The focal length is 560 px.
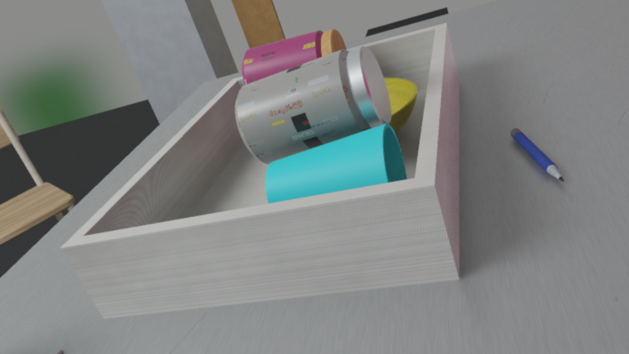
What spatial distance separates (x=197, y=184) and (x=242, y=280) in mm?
232

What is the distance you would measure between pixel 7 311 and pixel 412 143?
43.7 centimetres

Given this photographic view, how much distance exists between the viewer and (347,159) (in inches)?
16.92

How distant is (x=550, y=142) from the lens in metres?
0.501

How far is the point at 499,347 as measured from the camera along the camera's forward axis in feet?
1.039

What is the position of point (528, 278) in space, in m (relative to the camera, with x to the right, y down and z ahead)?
(0.137, 0.065, 0.357)

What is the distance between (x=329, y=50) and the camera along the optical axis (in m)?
0.642

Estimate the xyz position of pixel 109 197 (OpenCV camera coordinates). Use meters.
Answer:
(-0.271, 0.027, 0.744)

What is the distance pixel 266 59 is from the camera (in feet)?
2.189

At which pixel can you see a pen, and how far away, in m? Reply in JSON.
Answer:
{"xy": [536, 153], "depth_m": 0.473}

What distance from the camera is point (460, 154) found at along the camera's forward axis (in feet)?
1.755

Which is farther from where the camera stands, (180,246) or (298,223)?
(180,246)

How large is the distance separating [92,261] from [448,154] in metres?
0.297

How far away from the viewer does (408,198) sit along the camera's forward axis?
1.167 ft

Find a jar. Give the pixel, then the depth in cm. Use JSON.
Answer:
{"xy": [312, 104], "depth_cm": 47.9}

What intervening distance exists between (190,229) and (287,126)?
13.5 centimetres

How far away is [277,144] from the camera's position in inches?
19.88

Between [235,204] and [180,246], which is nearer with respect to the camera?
[180,246]
